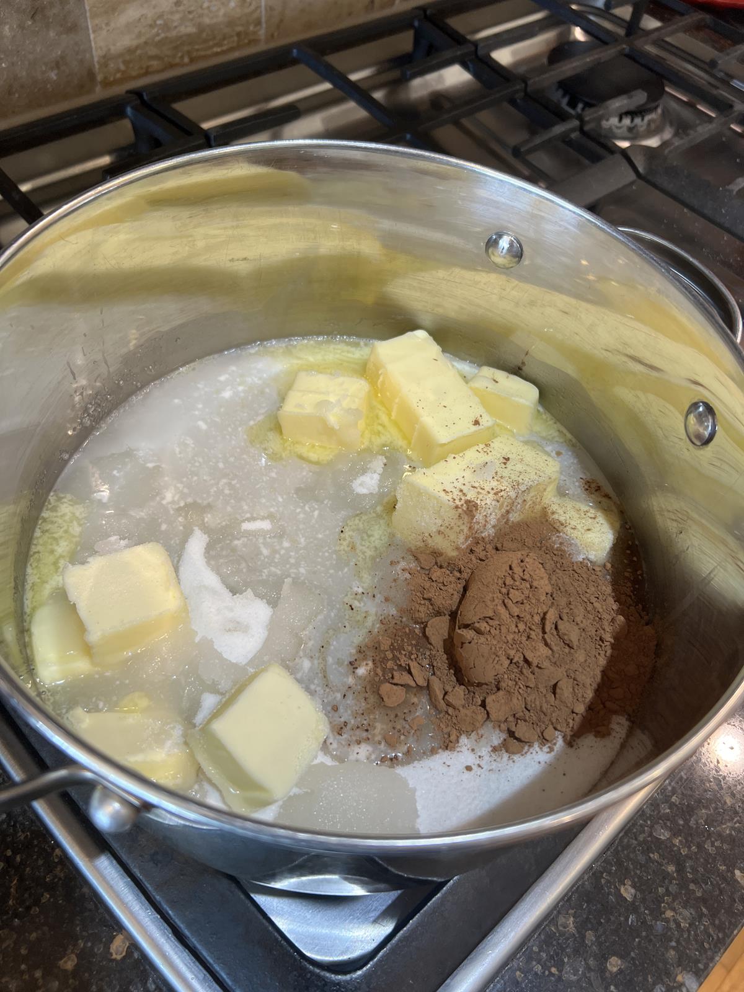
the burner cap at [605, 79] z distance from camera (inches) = 25.6
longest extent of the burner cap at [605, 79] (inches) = 2.6
